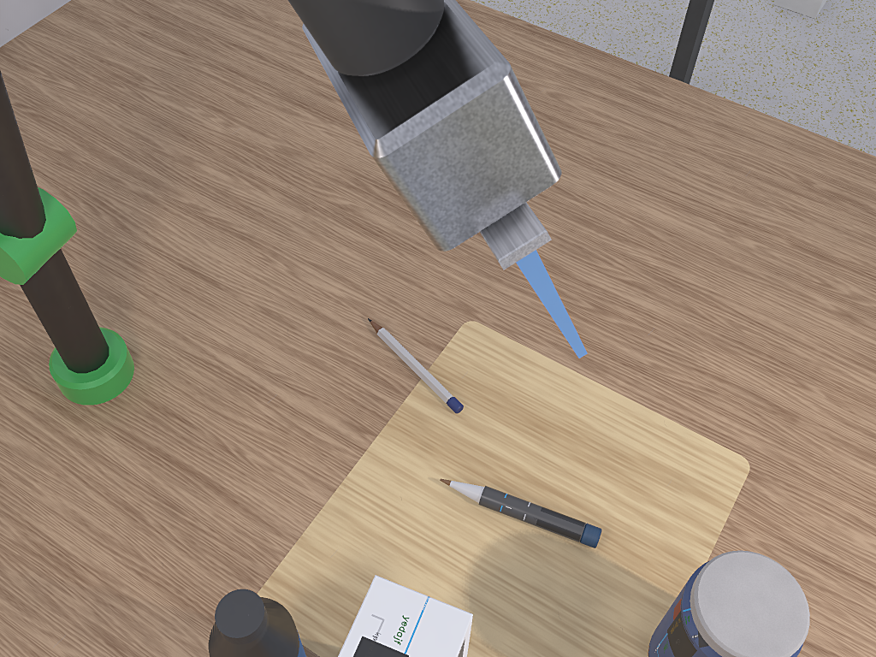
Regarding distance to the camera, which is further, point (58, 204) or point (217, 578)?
point (217, 578)

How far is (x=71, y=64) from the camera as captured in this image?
111.8cm

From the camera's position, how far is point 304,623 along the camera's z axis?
714 mm

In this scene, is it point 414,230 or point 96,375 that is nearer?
point 96,375

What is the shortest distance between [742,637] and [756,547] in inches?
7.85

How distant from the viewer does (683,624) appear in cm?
60.3

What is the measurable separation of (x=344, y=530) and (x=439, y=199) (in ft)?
1.662

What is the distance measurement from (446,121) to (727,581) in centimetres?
43.0

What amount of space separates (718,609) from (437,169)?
16.22 inches

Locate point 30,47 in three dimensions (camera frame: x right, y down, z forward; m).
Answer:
(-0.516, -0.356, 1.137)

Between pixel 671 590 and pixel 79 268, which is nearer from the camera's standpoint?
pixel 671 590

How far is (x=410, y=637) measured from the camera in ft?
1.752

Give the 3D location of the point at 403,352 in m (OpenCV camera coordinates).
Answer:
(-0.033, 0.022, 0.858)

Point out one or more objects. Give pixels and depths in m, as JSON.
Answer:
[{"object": "jar", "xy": [735, 612], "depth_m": 0.584}, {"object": "marker", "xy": [529, 512], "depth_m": 0.755}]

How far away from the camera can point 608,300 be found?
91.2 centimetres

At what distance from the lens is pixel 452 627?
538 mm

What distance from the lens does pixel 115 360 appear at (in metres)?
0.817

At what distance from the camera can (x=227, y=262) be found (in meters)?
0.934
